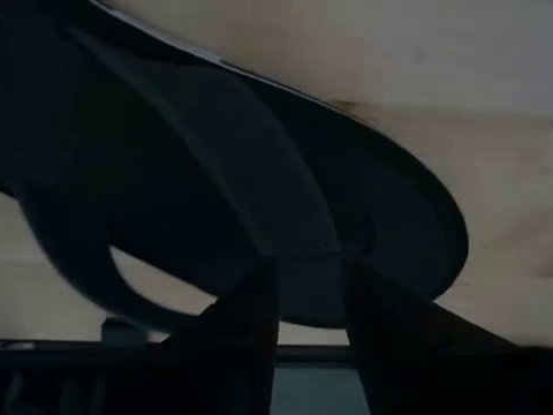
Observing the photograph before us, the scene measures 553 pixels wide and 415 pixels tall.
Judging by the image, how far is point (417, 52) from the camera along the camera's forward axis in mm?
170

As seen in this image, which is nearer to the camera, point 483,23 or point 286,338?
point 483,23

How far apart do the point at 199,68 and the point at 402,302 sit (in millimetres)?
123

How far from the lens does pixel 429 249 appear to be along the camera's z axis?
210mm

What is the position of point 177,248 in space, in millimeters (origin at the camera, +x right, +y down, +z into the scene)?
(-52, 22, 197)

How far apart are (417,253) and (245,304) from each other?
16.1cm

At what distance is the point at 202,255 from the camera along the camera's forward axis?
20.0 cm

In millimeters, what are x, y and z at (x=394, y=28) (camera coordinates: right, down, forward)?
(52, -79, 165)

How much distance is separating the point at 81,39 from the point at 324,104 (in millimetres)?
104

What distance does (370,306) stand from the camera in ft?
0.259

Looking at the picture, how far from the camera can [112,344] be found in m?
0.225

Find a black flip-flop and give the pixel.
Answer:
(250,196)

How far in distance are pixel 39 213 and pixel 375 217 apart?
0.166m

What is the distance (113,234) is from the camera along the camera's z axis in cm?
19.0

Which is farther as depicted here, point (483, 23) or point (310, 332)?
point (310, 332)

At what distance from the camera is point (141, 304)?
214 millimetres

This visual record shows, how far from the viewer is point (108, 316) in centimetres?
22.1

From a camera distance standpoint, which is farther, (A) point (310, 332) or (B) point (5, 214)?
(A) point (310, 332)
